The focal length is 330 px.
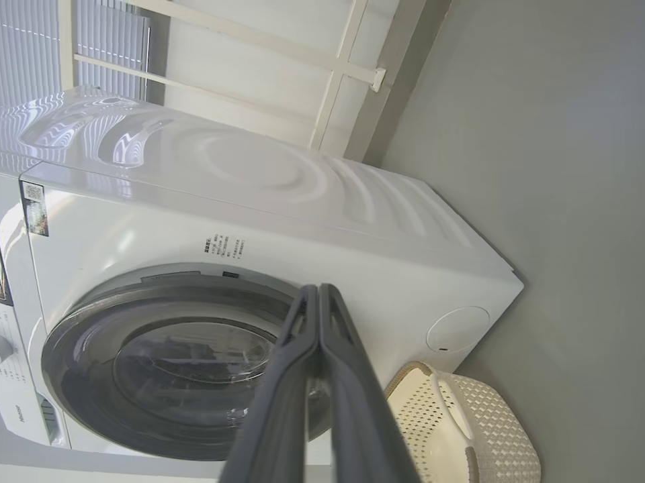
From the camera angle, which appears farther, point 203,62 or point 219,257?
point 203,62

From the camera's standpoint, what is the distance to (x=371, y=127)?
1097 mm

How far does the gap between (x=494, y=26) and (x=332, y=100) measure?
1.676 ft

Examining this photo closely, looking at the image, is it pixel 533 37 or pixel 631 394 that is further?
pixel 533 37

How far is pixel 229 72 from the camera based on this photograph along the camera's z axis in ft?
3.435

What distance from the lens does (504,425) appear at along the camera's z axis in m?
0.400

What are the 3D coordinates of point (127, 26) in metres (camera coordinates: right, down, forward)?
(-0.586, -0.650, 0.934)

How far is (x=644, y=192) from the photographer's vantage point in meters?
0.393

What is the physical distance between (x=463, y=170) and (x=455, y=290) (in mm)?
368

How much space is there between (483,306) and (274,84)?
37.02 inches

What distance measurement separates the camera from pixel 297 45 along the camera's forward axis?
101.3 centimetres

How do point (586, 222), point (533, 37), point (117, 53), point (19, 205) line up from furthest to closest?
1. point (117, 53)
2. point (533, 37)
3. point (586, 222)
4. point (19, 205)

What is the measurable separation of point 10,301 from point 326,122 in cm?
97.4

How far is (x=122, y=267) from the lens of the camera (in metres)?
0.374

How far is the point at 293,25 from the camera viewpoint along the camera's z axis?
0.995 m

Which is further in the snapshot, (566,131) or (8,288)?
(566,131)

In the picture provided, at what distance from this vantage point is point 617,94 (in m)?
0.441

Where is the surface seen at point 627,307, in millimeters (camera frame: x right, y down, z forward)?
(362, 79, 392)

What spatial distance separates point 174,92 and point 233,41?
255mm

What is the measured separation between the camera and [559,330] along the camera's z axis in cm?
47.1

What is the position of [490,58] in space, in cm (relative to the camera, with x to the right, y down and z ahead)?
(36.8, -40.5, 72.5)

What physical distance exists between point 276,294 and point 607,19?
0.614 meters

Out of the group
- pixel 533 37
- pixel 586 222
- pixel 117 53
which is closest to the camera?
pixel 586 222
